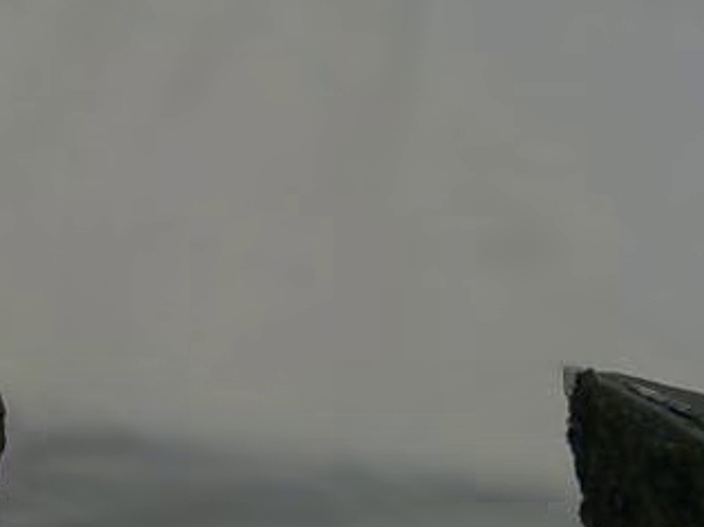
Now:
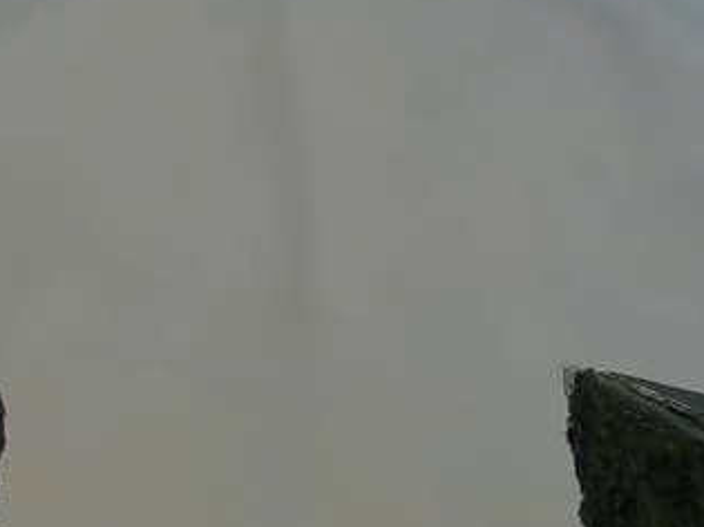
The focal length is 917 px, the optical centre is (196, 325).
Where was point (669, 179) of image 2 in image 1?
[633, 32]
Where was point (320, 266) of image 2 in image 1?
[404, 52]
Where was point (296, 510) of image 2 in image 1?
[366, 174]
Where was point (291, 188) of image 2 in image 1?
[394, 4]
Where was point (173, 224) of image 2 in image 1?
[316, 15]
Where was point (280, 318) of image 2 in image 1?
[374, 78]
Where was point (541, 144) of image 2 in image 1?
out of view
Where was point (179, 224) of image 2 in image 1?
[320, 16]
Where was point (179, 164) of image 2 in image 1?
out of view
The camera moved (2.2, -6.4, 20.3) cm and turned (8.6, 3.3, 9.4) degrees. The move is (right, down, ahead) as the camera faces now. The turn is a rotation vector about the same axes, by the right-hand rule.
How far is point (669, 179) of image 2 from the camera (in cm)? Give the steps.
In image 1: (633, 32)
Lens distortion: small
Without the rotation = (633, 32) rotated by (-8.6, -3.3, -9.4) degrees = (515, 124)
Parallax in x = 515 - 669 = -154 px
Pixels from centre = 515 - 196 = 319 px
Depth = (focal length * move right - pixels from centre * move ahead) / parallax = (917 * 2.2 - 319 * 20.3) / (-154) = (2017.4 - 6475.7) / (-154) = -4458.3 / (-154) = 29.0 cm
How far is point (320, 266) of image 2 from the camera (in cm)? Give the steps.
In image 1: (404, 52)
Lens distortion: small
Without the rotation = (404, 52) rotated by (-8.6, -3.3, -9.4) degrees = (309, 173)
Parallax in y = 173 - 266 = -93 px
Pixels from centre = 173 - 325 = -152 px
Depth = (focal length * move down - pixels from centre * move ahead) / parallax = (917 * (-6.4) - (-152) * 20.3) / (-93) = (-5868.8 - (-3085.6)) / (-93) = -2783.2 / (-93) = 29.9 cm
